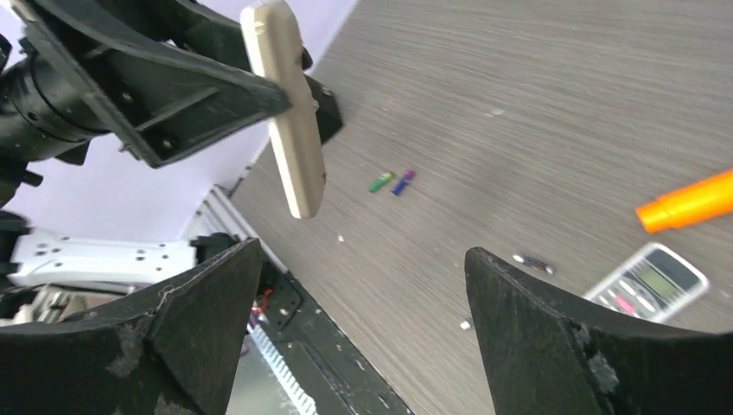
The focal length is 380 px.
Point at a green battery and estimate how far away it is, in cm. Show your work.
Location: (388, 176)
Opposite edges: (369, 190), (392, 173)
Size in the image = sqrt((392 - 369)^2 + (190 - 173)^2) = 29 px
Physical size ≈ 4.4 cm
Depth = focal length * physical size / size in the image = 380 * 4.4 / 29 = 57.7 cm
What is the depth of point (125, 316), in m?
0.074
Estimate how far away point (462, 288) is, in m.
0.460
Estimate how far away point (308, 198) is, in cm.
24.4
